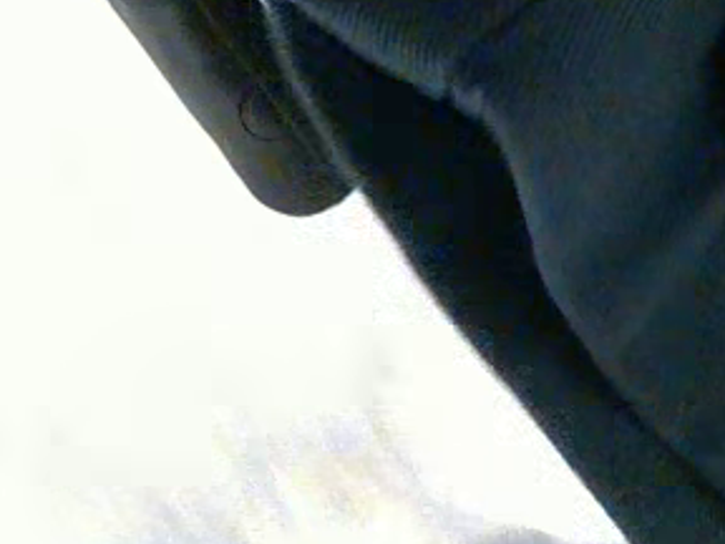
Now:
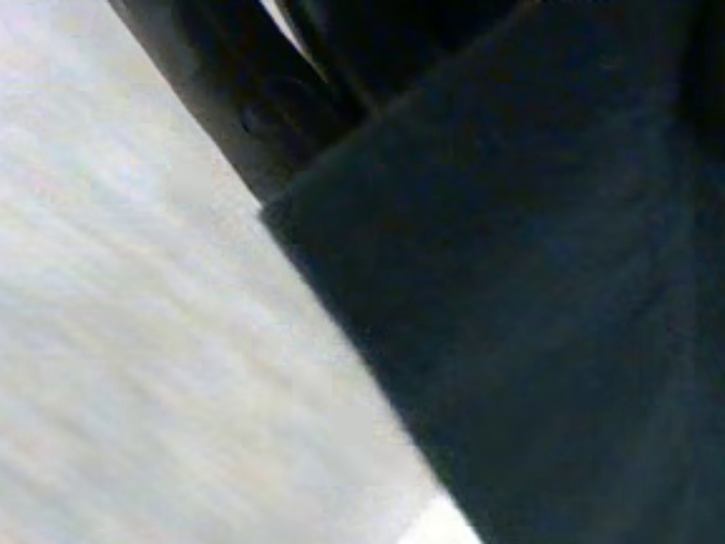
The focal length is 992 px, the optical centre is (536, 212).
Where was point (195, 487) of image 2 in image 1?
[329, 247]
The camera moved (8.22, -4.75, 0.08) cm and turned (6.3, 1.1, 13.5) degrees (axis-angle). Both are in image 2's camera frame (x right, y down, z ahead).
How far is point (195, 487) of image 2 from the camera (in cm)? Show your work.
Match in image 1: (329, 247)
Lens distortion: small
Without the rotation = (329, 247) rotated by (-6.3, -1.1, -13.5) degrees = (334, 407)
Disparity in x = 334 - 195 = 139 px
Pixels from centre = 334 - 536 = -202 px
Depth = (focal length × move right - pixels from centre × move ahead) / disparity = (992 × 8.22 - (-202) × 0.08) / 139 = (8154.24 - (-16.16)) / 139 = 8170.4 / 139 = 58.8 cm
